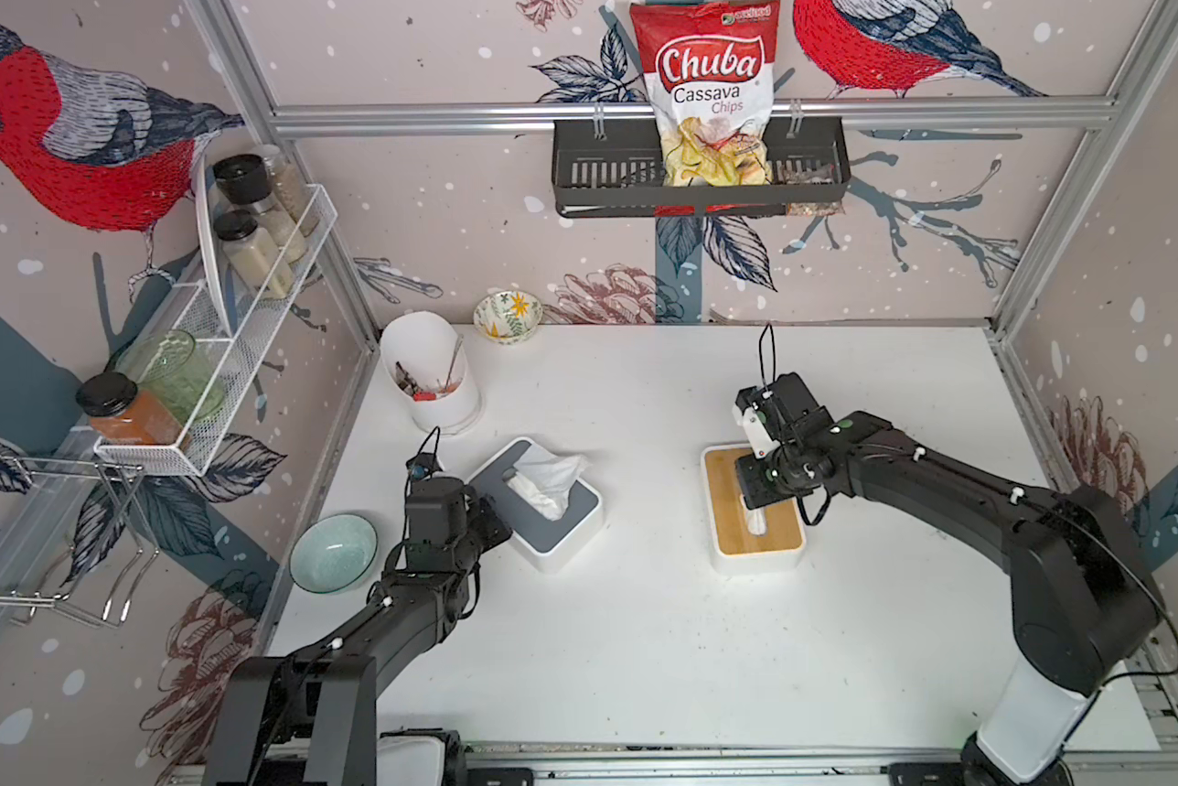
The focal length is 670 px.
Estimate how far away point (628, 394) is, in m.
1.122
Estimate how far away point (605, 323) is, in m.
1.261
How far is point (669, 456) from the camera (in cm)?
102.8
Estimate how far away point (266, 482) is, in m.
0.957
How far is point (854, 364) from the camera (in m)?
1.170
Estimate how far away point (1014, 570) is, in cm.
48.4
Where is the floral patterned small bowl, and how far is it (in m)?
(504, 317), 1.227 m
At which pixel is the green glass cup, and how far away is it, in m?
(176, 374), 0.663 m
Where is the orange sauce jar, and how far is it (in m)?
(125, 414), 0.605 m
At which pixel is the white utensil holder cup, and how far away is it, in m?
(424, 353), 1.009 m
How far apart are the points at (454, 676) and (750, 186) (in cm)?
74.1
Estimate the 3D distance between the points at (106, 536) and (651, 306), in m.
0.851
